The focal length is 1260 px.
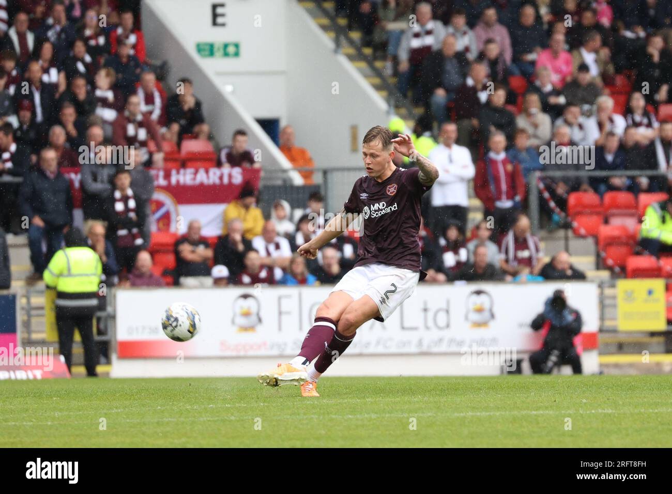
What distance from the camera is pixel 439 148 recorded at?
19.5m

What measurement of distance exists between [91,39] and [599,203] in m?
8.90

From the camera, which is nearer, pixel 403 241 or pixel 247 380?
pixel 403 241

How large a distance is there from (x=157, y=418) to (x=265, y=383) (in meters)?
1.08

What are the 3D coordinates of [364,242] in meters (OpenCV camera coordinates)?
(0.25, -0.04, 10.85)

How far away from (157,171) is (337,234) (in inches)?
376

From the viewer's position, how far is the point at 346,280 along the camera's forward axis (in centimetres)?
1072

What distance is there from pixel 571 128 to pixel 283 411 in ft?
43.8

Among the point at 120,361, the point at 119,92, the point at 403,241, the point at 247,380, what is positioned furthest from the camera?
the point at 119,92

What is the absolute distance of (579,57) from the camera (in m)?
23.3

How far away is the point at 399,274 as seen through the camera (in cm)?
1054

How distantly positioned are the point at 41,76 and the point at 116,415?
11.9 meters

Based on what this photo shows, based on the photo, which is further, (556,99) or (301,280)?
(556,99)

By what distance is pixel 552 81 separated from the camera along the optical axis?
2272 cm

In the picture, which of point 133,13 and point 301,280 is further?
point 133,13

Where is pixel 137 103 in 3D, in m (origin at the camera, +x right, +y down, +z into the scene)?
(-3.24, -2.34, 20.56)

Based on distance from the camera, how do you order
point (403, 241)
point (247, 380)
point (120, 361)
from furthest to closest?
point (120, 361), point (247, 380), point (403, 241)

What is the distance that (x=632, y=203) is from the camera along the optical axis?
67.4ft

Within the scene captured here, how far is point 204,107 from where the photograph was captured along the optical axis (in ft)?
76.0

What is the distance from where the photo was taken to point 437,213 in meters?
19.7

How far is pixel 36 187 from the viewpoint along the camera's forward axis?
738 inches

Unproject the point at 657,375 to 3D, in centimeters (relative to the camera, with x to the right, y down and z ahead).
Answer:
(384, 154, 1509)
